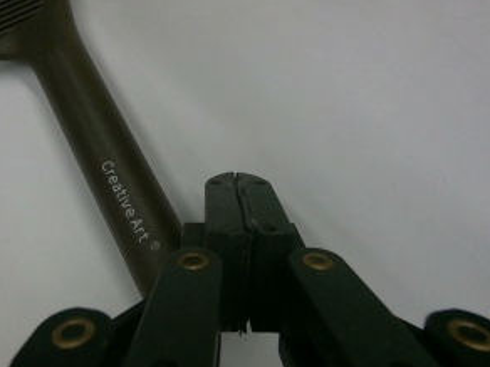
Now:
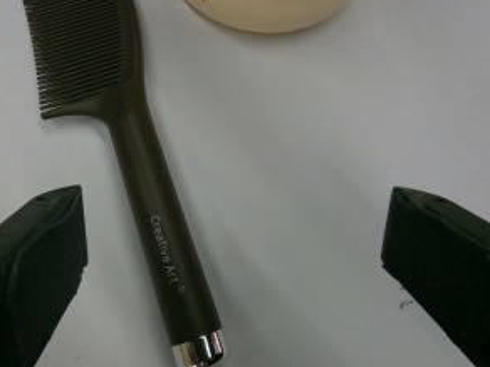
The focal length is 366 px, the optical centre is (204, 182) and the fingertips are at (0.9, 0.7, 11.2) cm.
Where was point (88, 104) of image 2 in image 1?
[1, 46]
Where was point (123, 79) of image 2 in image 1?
[43, 8]
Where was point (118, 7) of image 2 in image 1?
out of view
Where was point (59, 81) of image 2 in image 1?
out of view
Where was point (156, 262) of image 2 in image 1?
[118, 217]
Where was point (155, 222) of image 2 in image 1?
[108, 169]
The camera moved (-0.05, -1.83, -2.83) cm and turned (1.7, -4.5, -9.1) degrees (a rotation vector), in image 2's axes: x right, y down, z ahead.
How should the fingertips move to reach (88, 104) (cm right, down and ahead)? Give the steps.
Same point in image 1: (1, 46)
Lens distortion: small
Without the rotation = (1, 46) rotated by (-1.7, 4.5, 9.1) degrees = (61, 36)
Shift in y = 36 - 104 = -68 px
Pixels from centre = 36 - 182 = -146 px
Depth = (focal length * move down - pixels from centre * move ahead) / shift = (366 * (-1.83) - (-146) * (-2.83)) / (-68) = (-669.78 - 413.18) / (-68) = -1082.96 / (-68) = 15.9 cm
Right of the camera = (x - centre x) * depth / focal length = (88 - 204) * 15.9 / 366 = -5.0 cm
Down from the camera = (y - centre y) * depth / focal length = (104 - 182) * 15.9 / 366 = -3.4 cm
From the fingertips = (right, down, depth) - fingertips = (-5.0, -3.4, 15.9) - (0.9, 0.7, 11.2) = (-5.9, -4.1, 4.7) cm
Between the fingers? no
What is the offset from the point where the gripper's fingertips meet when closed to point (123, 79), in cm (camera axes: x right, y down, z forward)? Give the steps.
Same point in image 1: (43, 8)
Lens distortion: small
Without the rotation = (43, 8) rotated by (-1.7, 4.5, 9.1) degrees = (105, 6)
Shift in y = 6 - 79 = -73 px
Pixels from centre = 6 - 182 = -176 px
Depth = (focal length * move down - pixels from centre * move ahead) / shift = (366 * (-1.83) - (-176) * (-2.83)) / (-73) = (-669.78 - 498.08) / (-73) = -1167.86 / (-73) = 16.0 cm
Right of the camera = (x - centre x) * depth / focal length = (123 - 204) * 16.0 / 366 = -3.5 cm
Down from the camera = (y - centre y) * depth / focal length = (79 - 182) * 16.0 / 366 = -4.5 cm
From the fingertips = (right, down, depth) - fingertips = (-3.5, -4.5, 16.0) - (0.9, 0.7, 11.2) = (-4.4, -5.2, 4.8) cm
Between the fingers? no
